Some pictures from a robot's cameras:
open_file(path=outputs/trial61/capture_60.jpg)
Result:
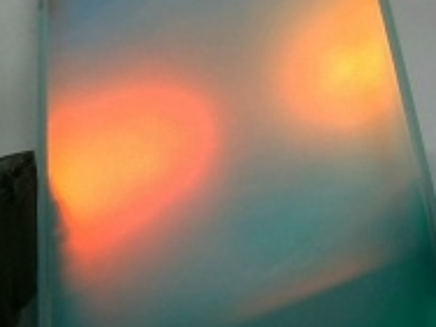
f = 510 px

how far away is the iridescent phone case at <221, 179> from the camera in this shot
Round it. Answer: 9 cm
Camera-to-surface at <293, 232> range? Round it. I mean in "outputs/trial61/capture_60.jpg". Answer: 9 cm
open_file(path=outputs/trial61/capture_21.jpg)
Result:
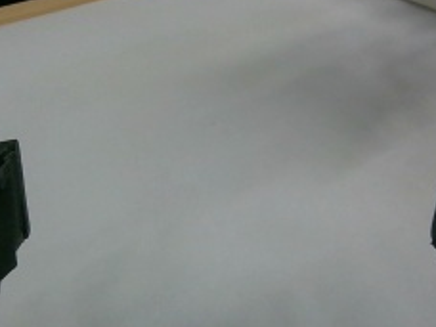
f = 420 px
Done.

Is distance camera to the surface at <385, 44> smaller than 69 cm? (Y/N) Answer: Y
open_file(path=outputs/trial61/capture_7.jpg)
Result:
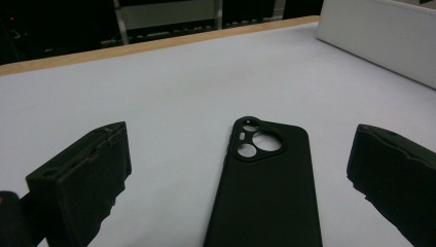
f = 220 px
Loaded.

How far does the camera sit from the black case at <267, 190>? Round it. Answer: 18 cm
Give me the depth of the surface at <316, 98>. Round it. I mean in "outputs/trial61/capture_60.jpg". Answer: 10 cm
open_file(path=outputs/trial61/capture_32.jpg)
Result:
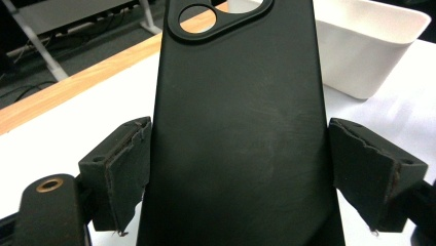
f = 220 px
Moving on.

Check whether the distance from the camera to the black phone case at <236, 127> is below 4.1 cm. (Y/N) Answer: N
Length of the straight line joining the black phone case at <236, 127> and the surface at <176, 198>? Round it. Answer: 4 cm
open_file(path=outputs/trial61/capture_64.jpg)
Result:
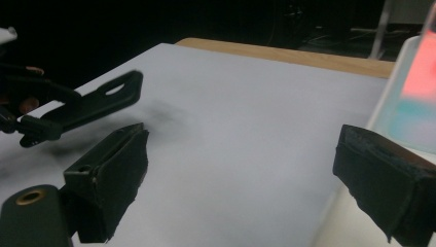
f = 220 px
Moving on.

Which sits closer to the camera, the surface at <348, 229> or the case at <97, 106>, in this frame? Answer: the surface at <348, 229>
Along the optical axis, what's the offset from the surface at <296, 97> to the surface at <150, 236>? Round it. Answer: -12 cm
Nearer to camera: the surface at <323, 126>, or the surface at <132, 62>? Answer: the surface at <323, 126>
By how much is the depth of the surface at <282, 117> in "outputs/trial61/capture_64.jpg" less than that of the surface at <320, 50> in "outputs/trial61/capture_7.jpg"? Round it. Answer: 11 cm
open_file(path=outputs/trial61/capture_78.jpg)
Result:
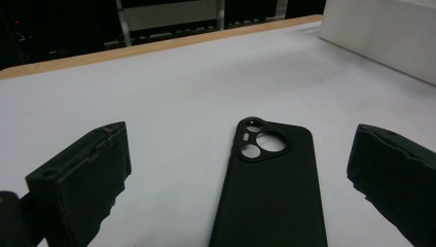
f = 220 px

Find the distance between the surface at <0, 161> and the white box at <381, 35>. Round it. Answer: 52 cm
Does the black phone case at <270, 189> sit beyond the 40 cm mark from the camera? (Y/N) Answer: N
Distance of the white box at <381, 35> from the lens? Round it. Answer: 36 cm
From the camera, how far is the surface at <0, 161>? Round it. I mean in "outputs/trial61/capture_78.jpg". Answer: 21 cm
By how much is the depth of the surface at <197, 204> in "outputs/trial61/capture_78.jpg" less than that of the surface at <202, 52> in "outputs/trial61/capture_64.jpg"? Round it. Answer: 37 cm
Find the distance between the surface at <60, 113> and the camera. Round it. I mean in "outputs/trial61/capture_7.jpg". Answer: 25 cm
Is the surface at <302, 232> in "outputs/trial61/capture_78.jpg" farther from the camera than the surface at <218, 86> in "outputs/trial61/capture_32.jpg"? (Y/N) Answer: Y
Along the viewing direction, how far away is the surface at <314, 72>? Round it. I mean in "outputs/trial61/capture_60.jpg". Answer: 10 cm
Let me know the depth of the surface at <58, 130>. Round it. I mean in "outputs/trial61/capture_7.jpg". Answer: 23 cm
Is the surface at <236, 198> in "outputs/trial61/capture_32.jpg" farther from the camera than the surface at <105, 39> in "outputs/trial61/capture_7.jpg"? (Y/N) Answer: N
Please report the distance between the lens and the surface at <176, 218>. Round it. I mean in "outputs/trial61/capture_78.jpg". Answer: 17 cm
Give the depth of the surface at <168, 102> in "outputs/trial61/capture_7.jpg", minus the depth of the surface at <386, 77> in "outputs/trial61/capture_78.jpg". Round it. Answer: -6 cm
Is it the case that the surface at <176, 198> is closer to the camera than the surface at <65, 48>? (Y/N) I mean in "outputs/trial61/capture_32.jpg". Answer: Y
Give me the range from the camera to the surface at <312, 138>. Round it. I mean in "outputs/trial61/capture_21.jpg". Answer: 26 cm
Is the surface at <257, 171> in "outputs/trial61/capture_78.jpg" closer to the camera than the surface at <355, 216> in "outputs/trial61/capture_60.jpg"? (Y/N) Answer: N
